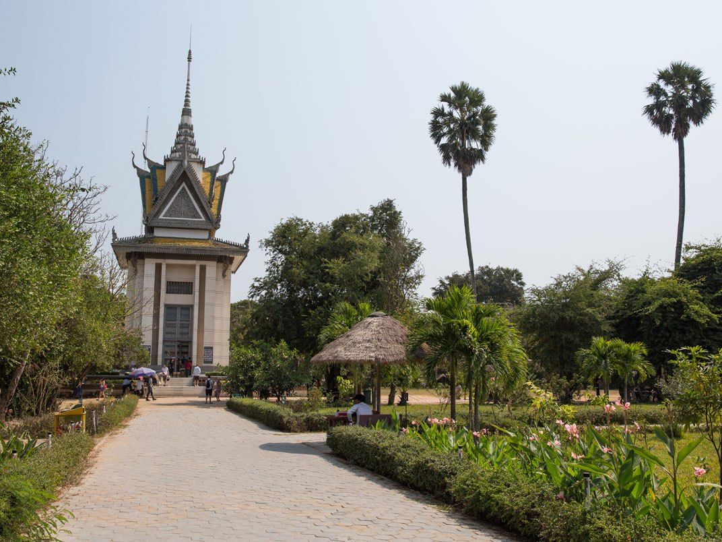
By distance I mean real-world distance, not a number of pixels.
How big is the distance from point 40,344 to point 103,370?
24.9 m

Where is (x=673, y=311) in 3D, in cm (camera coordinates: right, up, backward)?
(1311, -168, -2840)

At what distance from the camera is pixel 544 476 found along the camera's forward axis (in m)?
6.98

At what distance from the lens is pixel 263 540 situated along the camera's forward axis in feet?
20.6

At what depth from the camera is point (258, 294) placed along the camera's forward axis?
1396 inches

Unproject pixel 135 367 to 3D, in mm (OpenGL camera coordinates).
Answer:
(-14285, -6083, -42306)

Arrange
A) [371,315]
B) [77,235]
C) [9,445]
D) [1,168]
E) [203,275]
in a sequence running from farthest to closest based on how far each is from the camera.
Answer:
[203,275]
[371,315]
[77,235]
[1,168]
[9,445]

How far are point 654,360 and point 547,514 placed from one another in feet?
84.8

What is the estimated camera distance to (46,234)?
12.2 meters

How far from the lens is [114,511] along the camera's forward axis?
24.8 feet

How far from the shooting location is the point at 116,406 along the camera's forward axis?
20.2m

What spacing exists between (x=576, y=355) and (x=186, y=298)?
90.6 feet

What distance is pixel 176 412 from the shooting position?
25327 millimetres

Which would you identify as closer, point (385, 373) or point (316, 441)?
point (316, 441)

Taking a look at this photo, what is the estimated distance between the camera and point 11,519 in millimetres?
5509

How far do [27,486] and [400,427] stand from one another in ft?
25.1

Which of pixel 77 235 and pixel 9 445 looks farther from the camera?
pixel 77 235

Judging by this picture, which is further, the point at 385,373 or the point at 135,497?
the point at 385,373

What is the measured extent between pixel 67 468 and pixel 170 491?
1.43 meters

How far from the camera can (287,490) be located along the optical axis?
9.02m

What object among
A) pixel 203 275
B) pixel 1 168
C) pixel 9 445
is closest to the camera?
pixel 9 445

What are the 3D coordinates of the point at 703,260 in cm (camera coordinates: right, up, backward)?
(1516, 46, -2997)

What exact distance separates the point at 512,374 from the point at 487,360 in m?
0.95
